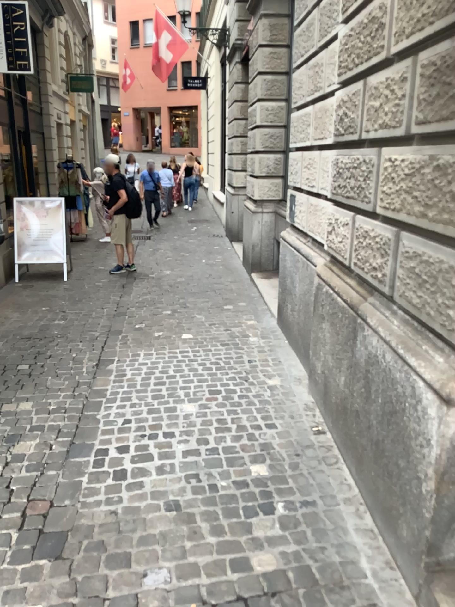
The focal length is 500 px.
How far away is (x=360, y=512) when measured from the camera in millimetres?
2166

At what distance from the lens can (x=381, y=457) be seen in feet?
6.68

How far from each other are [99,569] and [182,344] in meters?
2.50

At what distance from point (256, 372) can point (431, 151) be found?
235 centimetres

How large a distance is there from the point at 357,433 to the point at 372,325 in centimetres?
53

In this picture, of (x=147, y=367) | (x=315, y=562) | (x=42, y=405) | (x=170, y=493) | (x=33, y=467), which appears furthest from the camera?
(x=147, y=367)

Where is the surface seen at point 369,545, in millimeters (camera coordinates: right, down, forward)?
(569, 988, 1979)

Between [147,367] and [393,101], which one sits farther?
[147,367]

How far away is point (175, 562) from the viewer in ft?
6.32

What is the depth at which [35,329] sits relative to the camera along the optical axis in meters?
4.70

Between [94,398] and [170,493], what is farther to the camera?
[94,398]

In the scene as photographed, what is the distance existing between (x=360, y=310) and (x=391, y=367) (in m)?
0.49

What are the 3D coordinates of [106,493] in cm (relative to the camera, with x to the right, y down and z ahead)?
(-57, 93, 235)

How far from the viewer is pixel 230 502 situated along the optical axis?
228 cm

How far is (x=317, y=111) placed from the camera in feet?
11.1

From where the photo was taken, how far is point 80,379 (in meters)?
3.62

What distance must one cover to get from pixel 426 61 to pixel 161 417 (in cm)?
232

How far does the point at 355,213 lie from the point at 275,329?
229 centimetres

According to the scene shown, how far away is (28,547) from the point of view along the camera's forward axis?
200 centimetres

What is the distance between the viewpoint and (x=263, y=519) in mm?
2160

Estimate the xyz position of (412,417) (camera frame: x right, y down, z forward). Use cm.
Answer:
(64, 42, 172)

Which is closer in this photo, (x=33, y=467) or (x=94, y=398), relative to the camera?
(x=33, y=467)

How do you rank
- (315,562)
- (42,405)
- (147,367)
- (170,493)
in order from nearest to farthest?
(315,562), (170,493), (42,405), (147,367)
